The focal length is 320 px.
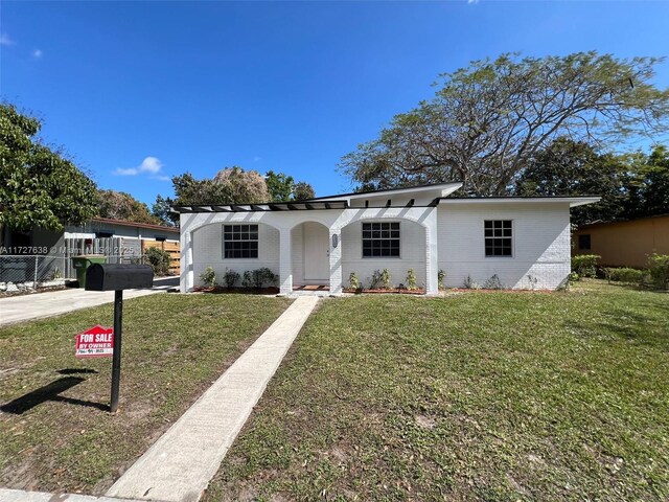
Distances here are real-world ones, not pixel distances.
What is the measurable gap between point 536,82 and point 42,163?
22967 millimetres

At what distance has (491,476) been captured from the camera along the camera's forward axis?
2.28m

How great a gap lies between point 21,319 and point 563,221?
15428 millimetres

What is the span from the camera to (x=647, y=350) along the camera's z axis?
479 centimetres

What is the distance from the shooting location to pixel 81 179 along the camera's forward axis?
12258 mm

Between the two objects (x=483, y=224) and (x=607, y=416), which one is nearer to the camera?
(x=607, y=416)

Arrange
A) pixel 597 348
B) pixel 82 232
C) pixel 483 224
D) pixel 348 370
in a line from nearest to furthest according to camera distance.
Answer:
pixel 348 370
pixel 597 348
pixel 483 224
pixel 82 232

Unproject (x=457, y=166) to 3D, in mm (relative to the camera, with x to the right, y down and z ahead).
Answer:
(8053, -5517, 21031)

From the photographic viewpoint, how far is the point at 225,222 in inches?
415

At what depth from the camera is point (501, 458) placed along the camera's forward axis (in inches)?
96.7

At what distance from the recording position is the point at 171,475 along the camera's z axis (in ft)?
7.48

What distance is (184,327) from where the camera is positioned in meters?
6.22

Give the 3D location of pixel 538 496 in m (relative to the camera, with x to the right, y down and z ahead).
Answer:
(1.34, 1.61, 2.11)

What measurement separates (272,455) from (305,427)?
0.44m

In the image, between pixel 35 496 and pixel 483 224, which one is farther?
pixel 483 224

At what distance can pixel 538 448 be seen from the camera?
2576 mm

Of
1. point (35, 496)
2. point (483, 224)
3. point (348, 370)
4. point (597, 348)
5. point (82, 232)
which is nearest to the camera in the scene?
point (35, 496)

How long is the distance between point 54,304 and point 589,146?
86.5 ft

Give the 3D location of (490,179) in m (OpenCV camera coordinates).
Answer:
(10.42, -4.78, 21.39)

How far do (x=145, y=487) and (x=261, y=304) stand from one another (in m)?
6.39

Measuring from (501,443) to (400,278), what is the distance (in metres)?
8.40

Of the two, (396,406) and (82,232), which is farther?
(82,232)

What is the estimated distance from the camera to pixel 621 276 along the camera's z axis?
1325 cm
